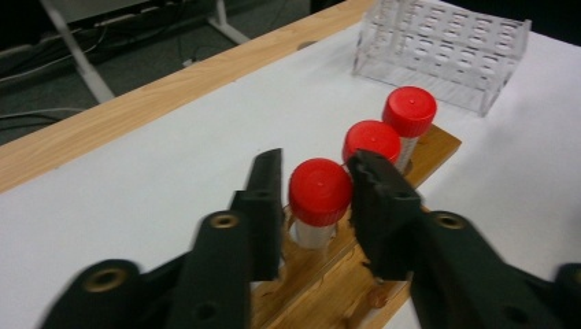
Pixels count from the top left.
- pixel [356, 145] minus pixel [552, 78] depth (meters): -0.27
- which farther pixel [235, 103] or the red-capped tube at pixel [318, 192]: pixel [235, 103]
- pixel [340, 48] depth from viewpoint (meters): 0.41
